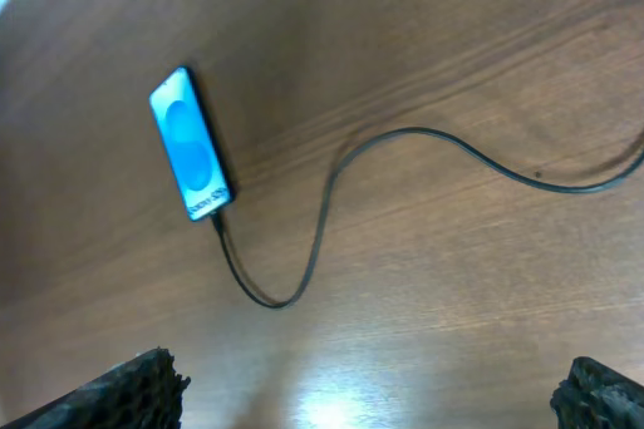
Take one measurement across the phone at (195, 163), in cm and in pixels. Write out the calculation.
Real size ≈ 15.9 cm
Edge pixels: (166, 79), (212, 212)
Size in the image = √((212 - 166)² + (212 - 79)²) = 141 px
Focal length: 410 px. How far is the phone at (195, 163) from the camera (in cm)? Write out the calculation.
Depth = focal length × real size / size in the image = 410 × 15.9 / 141 = 46.2 cm
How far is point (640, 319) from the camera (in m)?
0.272
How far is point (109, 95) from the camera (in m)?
0.522
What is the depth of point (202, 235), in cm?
46.6
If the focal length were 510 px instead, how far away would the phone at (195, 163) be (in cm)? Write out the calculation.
Depth = focal length × real size / size in the image = 510 × 15.9 / 141 = 57.5 cm
